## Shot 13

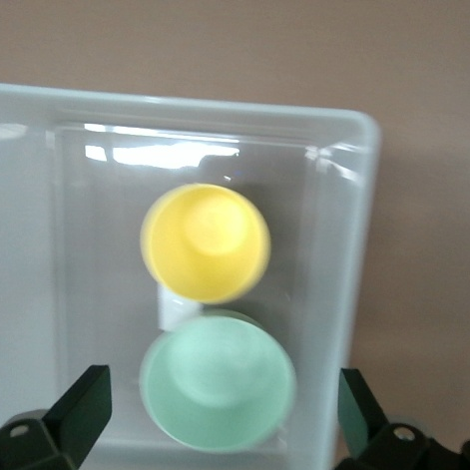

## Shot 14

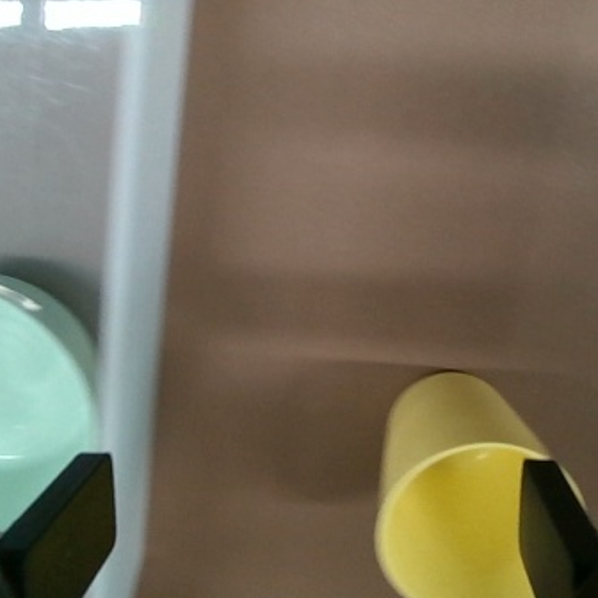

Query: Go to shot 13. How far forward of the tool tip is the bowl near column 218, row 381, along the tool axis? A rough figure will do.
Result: ~7 inches
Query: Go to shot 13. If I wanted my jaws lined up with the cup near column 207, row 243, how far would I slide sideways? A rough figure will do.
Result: left 1 inch
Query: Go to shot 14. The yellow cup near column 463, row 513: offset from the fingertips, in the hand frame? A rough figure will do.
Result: right 2 inches, then down 3 inches, then forward 6 inches
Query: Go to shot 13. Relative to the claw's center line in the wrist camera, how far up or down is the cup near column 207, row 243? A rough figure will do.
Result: up 2 inches
